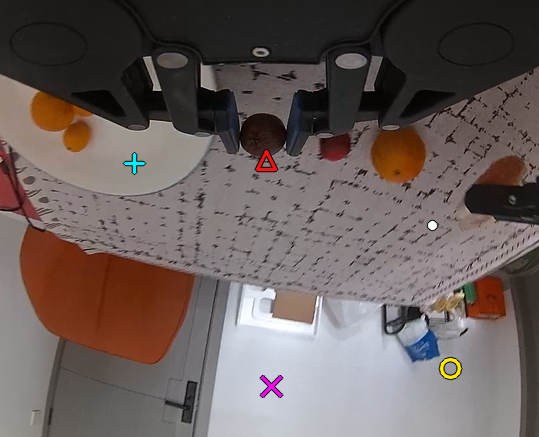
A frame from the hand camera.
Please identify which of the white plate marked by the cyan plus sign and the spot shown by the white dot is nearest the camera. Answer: When the white plate marked by the cyan plus sign and the spot shown by the white dot are compared by distance to the camera, the closer is the white plate marked by the cyan plus sign.
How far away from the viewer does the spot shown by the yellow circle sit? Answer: Measured from the camera, the spot shown by the yellow circle is 1.737 m away.
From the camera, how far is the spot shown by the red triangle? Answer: The camera depth at the spot shown by the red triangle is 0.248 m.
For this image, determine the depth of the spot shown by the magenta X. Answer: The camera depth at the spot shown by the magenta X is 1.481 m.
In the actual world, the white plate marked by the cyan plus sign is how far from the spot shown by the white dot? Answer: The white plate marked by the cyan plus sign and the spot shown by the white dot are 0.298 m apart.
